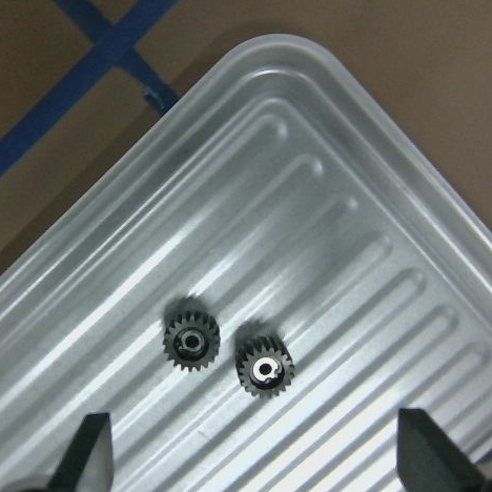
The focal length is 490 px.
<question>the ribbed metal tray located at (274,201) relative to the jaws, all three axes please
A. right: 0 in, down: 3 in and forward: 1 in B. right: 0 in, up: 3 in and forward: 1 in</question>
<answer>B</answer>
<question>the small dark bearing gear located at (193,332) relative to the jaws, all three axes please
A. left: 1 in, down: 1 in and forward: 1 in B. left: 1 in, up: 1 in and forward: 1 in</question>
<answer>B</answer>
